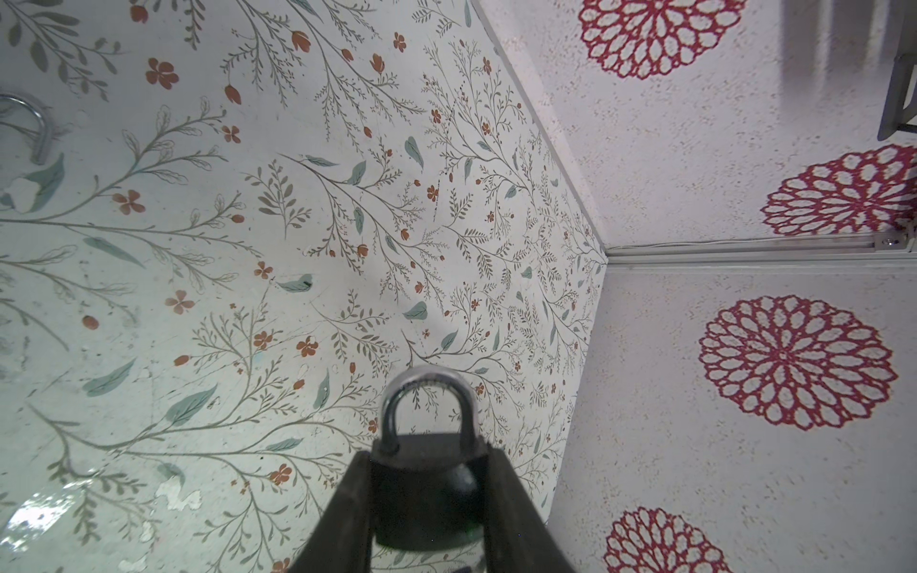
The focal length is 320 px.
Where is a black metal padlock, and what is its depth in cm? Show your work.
Pixel: (428, 470)
Endpoints: (370, 458), (487, 458)
Size in pixels = 487 - 370 = 117 px
Physical size: about 3.0 cm
Distance from the camera = focal length * physical size / size in pixels = 320 * 3.0 / 117 = 8.2 cm
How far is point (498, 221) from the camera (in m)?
0.445
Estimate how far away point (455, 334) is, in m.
0.392
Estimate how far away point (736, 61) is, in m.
0.391
